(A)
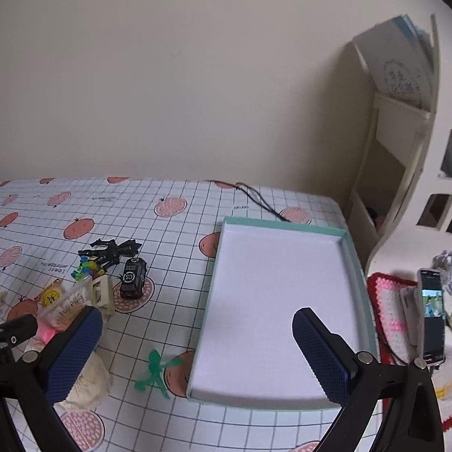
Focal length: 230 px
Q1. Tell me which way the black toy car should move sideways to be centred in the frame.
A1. right

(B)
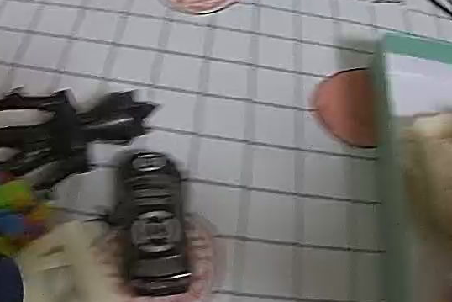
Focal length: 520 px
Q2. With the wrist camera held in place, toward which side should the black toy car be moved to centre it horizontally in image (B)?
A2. right

